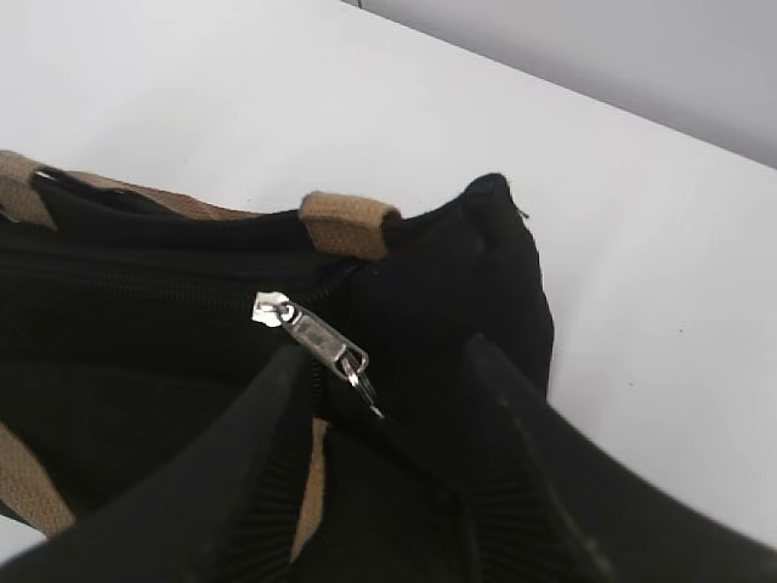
I need to move sideways to line up with the zipper located at (183, 293), and the move is five centimetres to the left.
Looking through the camera, the zipper located at (183, 293) is about fifteen centimetres away.
